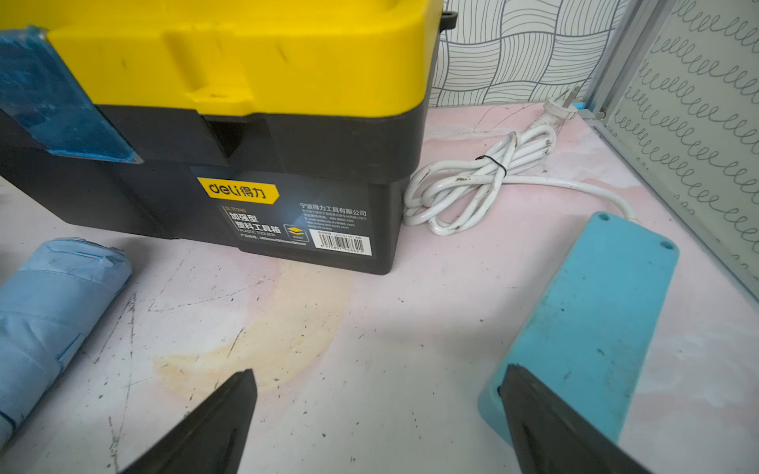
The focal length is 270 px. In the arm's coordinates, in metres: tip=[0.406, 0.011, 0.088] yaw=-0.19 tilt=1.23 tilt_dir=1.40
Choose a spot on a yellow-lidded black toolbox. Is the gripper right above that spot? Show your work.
Yellow-lidded black toolbox: at (125, 137)
Going straight down, the gripper lands at: (384, 427)
Offset right in the image ≈ -0.125 m
Offset up in the image ≈ 0.093 m
Image right, in the arm's axes = (cos(yaw), sin(yaw)) = (cos(-0.19), sin(-0.19)) = (0.982, -0.189)
Image up, in the arm's axes = (-sin(yaw), cos(yaw)) = (0.189, 0.982)
Move = offset right * image right + offset up * image up = -0.125 * (0.982, -0.189) + 0.093 * (0.189, 0.982) = (-0.105, 0.115) m
Goal = tip + move = (0.406, 0.011) + (-0.105, 0.115) = (0.301, 0.126) m
Distance to move = sqrt((-0.105)^2 + 0.115^2) = 0.156 m
Lined up (within 0.02 m)? 0.156 >= 0.02, so no
